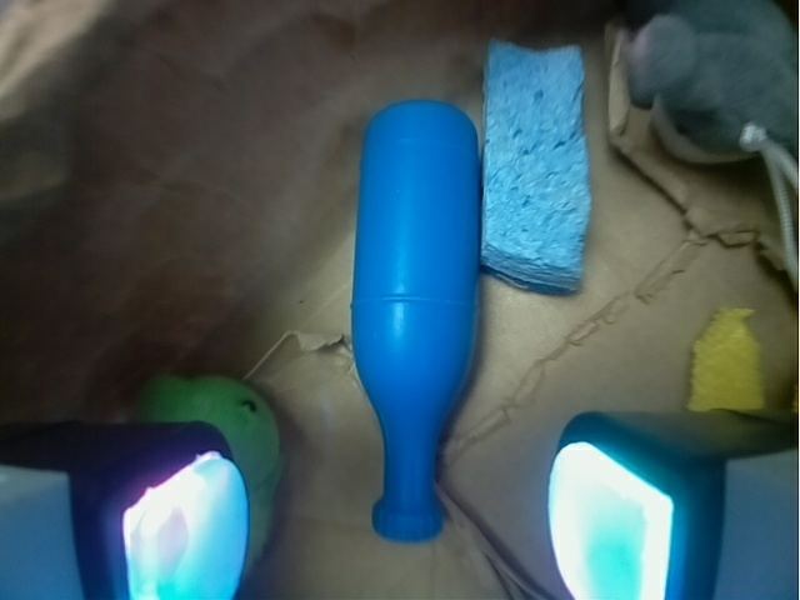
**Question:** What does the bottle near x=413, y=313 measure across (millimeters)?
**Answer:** About 32 mm.

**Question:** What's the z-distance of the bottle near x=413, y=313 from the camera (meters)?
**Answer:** It's 0.100 m away.

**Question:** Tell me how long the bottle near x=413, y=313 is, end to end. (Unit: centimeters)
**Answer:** It comes to about 11.0 cm.

